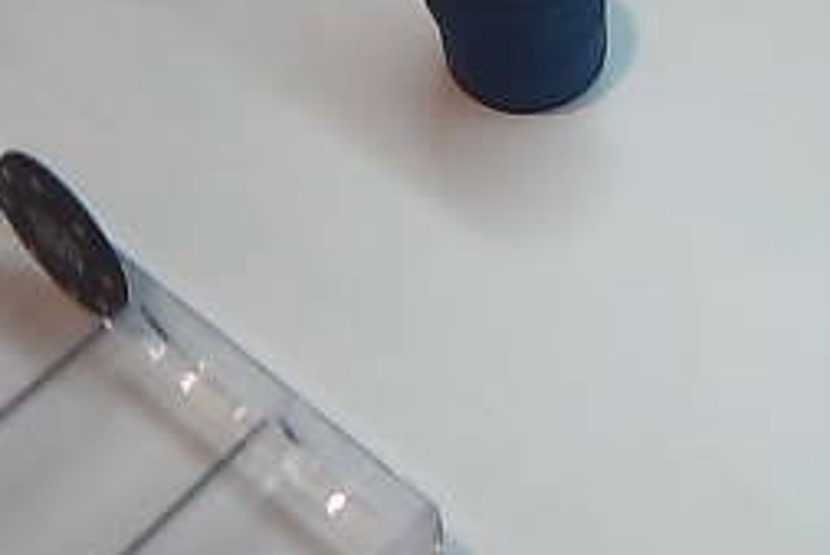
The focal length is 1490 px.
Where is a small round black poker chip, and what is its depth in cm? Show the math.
Position in the image: (41, 208)
Opposite edges: (2, 155), (116, 311)
Size in the image = sqrt((116 - 2)^2 + (311 - 155)^2) = 193 px
Real size: about 3.9 cm
Depth = focal length * real size / size in the image = 1490 * 3.9 / 193 = 30.1 cm
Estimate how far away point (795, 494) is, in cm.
28.8
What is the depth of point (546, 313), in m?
0.314
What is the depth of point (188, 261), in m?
0.322
